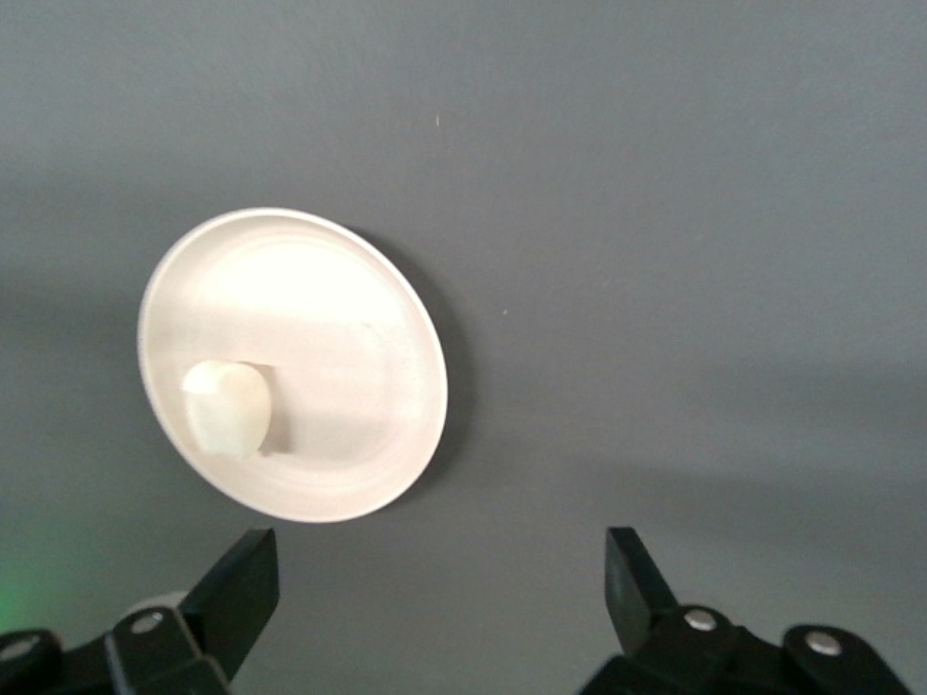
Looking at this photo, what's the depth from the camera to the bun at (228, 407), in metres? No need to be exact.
About 0.35m
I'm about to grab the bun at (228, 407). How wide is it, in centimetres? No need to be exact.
About 5cm
